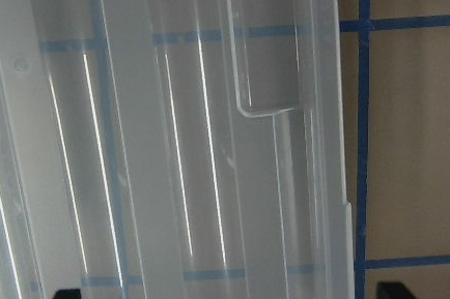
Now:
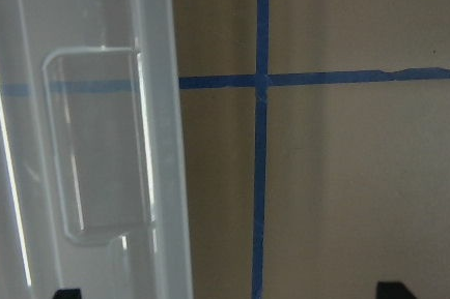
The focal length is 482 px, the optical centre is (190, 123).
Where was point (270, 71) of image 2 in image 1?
[371, 17]
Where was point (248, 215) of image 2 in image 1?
[352, 153]
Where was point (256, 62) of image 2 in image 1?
[359, 9]
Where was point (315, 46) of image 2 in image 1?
out of view
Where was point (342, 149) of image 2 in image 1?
[441, 89]
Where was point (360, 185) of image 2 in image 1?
out of view
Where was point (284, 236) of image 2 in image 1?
[386, 173]
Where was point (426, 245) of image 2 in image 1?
out of view
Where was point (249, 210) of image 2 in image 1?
[353, 148]
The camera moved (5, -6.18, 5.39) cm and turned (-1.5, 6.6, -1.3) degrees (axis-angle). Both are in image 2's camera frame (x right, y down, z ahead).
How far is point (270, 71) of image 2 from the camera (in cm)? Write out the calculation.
Same point in image 1: (371, 17)
Lens distortion: small
Corrected for the turn = (371, 17) rotated by (1.5, -6.6, 1.3) degrees = (313, 11)
Parallax in y = 11 − 71 = -60 px
Pixels from centre = 11 − 123 = -112 px
Depth = (focal length × move down − pixels from centre × move ahead) / parallax = (482 × (-6.18) − (-112) × 5.39) / (-60) = (-2978.76 − (-603.68)) / (-60) = -2375.08 / (-60) = 39.6 cm
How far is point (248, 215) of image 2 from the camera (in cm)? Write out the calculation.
Same point in image 1: (352, 153)
Lens distortion: small
Corrected for the turn = (352, 153) rotated by (1.5, -6.6, 1.3) degrees = (292, 143)
Parallax in y = 143 − 215 = -72 px
Pixels from centre = 143 − 123 = 20 px
Depth = (focal length × move down − pixels from centre × move ahead) / parallax = (482 × (-6.18) − 20 × 5.39) / (-72) = (-2978.76 − 107.8) / (-72) = -3086.56 / (-72) = 42.9 cm
